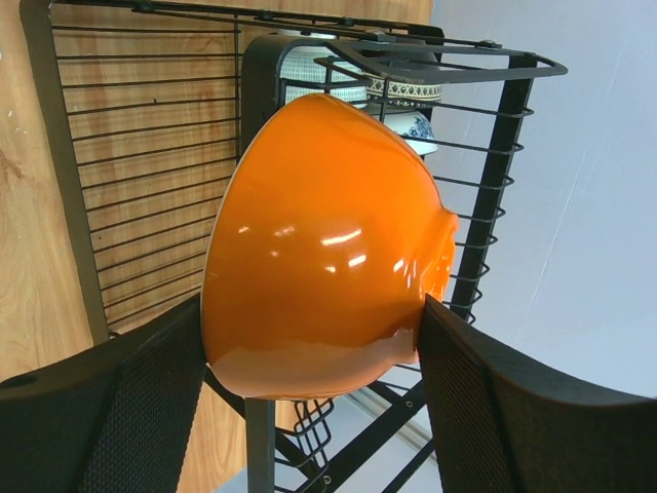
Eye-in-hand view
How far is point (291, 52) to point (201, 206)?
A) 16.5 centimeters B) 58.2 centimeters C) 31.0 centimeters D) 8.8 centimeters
C) 31.0 centimeters
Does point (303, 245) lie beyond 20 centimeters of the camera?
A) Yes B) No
B) No
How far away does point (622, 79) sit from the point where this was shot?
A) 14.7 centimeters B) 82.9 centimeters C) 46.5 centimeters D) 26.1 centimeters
C) 46.5 centimeters
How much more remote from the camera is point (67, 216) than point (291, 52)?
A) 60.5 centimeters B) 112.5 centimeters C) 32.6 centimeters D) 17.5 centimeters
D) 17.5 centimeters
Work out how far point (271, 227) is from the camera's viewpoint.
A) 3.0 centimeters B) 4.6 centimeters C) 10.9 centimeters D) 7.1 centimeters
C) 10.9 centimeters
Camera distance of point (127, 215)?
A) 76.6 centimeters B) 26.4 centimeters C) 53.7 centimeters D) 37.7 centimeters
D) 37.7 centimeters
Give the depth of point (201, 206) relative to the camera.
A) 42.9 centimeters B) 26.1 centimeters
A) 42.9 centimeters
